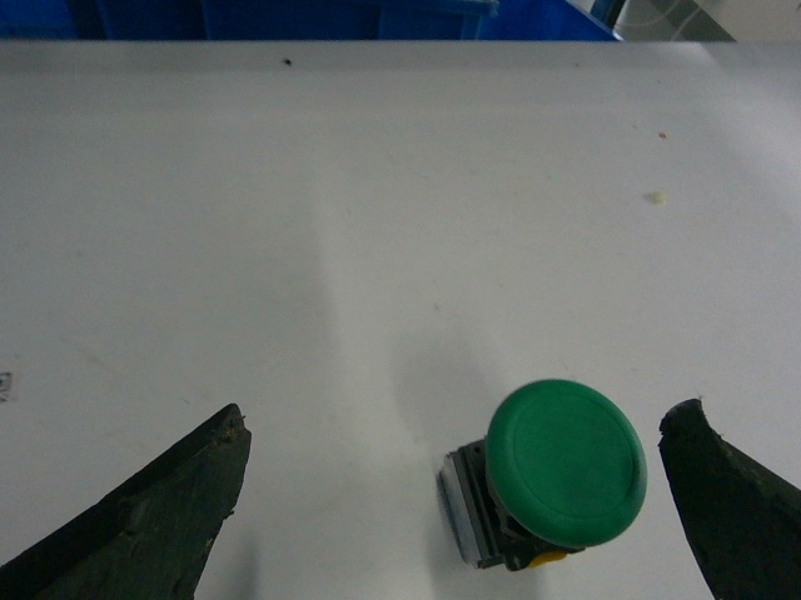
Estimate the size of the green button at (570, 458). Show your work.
Actual span: about 3.6 cm
Edge pixels: (514, 515), (619, 410)
Span in pixels = sqrt((619 - 514)^2 + (515 - 410)^2) = 148 px
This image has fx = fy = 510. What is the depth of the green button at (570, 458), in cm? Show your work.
Depth = focal length * actual span / span in pixels = 510 * 3.6 / 148 = 12.4 cm
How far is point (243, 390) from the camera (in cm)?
19.6
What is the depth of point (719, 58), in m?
0.383
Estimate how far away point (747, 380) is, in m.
0.221
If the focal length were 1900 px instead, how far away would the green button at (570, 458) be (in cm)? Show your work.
Depth = focal length * actual span / span in pixels = 1900 * 3.6 / 148 = 46.2 cm
